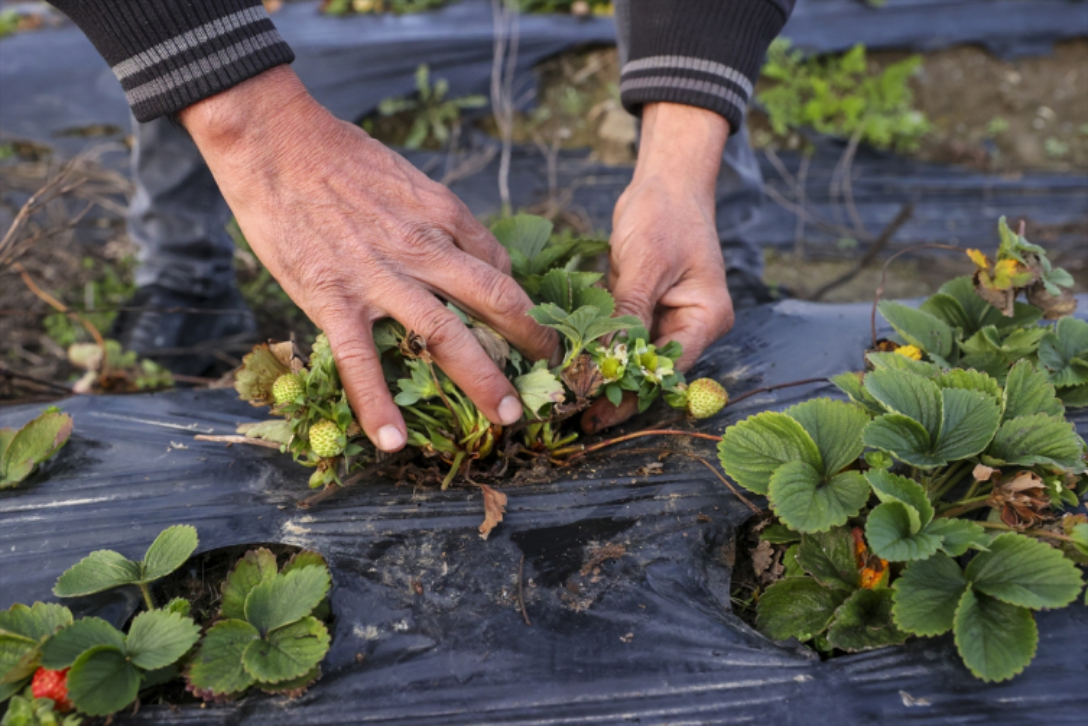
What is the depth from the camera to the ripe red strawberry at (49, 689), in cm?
59.7
